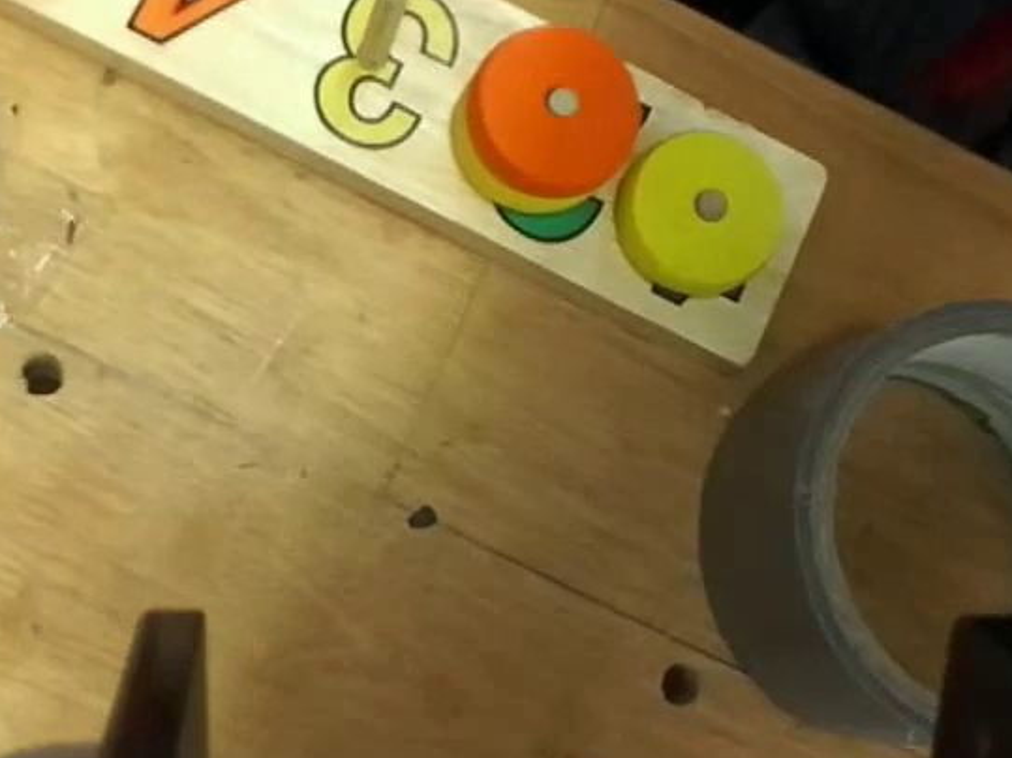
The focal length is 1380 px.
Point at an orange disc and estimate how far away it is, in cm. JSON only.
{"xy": [551, 100], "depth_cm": 29.1}
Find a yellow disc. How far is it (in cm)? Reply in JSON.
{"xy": [701, 194], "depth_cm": 30.4}
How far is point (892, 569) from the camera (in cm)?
32.3
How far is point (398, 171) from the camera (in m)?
0.307
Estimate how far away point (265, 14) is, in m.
0.308
